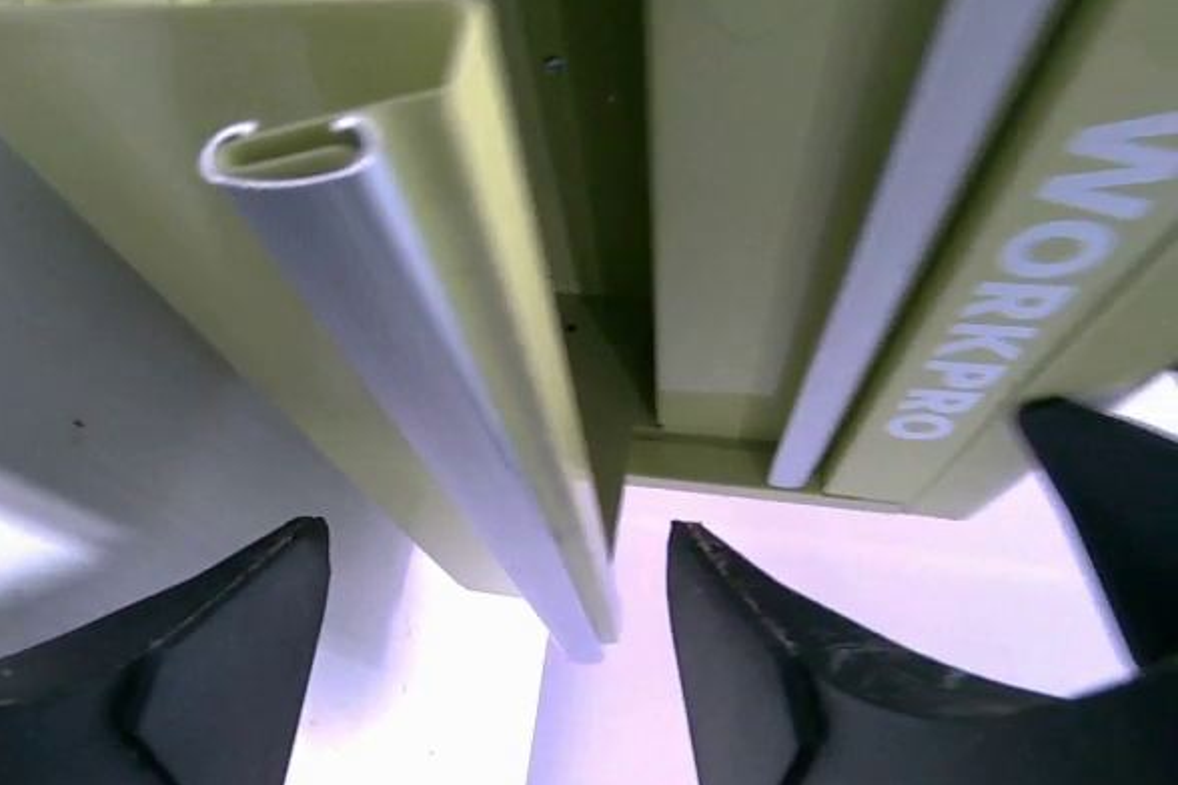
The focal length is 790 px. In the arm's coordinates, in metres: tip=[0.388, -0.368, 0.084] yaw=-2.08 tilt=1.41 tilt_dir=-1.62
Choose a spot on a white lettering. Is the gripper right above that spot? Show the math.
White lettering: at (1094, 239)
Where the gripper would land: (493, 536)
Error right in the picture ~ 0.031 m
Error up in the picture ~ 0.053 m
Picture right, in the arm's axes = (cos(yaw), sin(yaw)) = (cos(-2.08), sin(-2.08)) = (-0.487, -0.873)
Picture up, in the arm's axes = (-sin(yaw), cos(yaw)) = (0.873, -0.487)
Move = error right * picture right + error up * picture up = 0.031 * (-0.487, -0.873) + 0.053 * (0.873, -0.487) = (0.031, -0.053) m
Goal = tip + move = (0.388, -0.368) + (0.031, -0.053) = (0.419, -0.421) m
Distance to move = sqrt(0.031**2 + (-0.053)**2) = 0.061 m
Lined up (within 0.02 m)? 0.061 >= 0.02, so no
